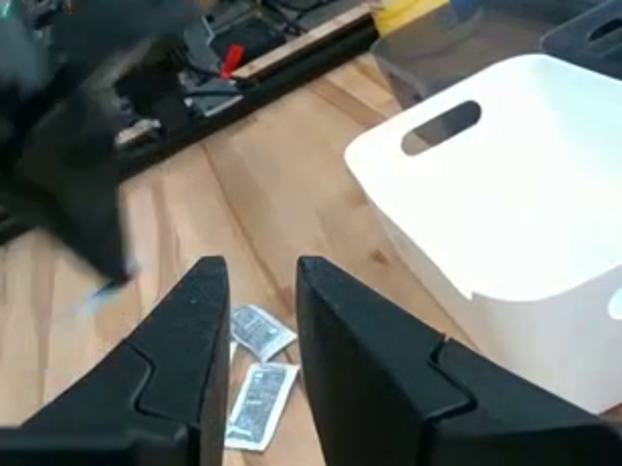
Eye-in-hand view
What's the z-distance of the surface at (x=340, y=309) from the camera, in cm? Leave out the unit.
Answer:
9
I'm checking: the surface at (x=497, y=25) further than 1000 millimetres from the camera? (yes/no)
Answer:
no
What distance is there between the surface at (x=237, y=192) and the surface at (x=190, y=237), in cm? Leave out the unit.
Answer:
7
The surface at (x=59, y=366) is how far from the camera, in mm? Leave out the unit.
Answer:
496
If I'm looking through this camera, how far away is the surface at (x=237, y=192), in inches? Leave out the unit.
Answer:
24
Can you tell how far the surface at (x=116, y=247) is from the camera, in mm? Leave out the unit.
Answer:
298
